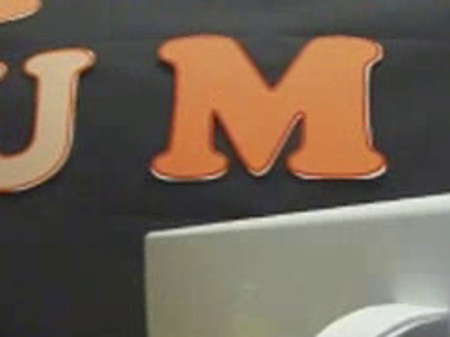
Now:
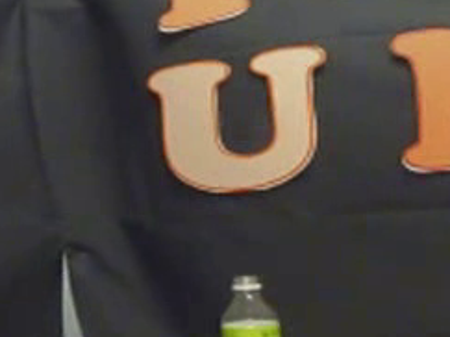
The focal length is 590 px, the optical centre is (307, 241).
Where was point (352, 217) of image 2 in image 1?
[97, 222]
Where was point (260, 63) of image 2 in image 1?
[33, 64]
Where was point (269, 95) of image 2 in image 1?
[36, 96]
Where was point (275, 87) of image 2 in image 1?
[42, 89]
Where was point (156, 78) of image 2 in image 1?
out of view
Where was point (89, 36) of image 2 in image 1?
out of view
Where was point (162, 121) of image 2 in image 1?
out of view
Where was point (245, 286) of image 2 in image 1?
out of view
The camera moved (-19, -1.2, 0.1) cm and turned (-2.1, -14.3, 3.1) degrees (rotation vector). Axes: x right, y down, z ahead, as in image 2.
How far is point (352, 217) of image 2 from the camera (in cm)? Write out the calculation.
Match in image 1: (97, 222)
Lens distortion: too large to triangulate
Estimated depth ~ 104.3 cm
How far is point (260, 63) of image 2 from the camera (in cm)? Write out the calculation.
Match in image 1: (33, 64)
Lens distortion: too large to triangulate
Estimated depth ~ 107.0 cm
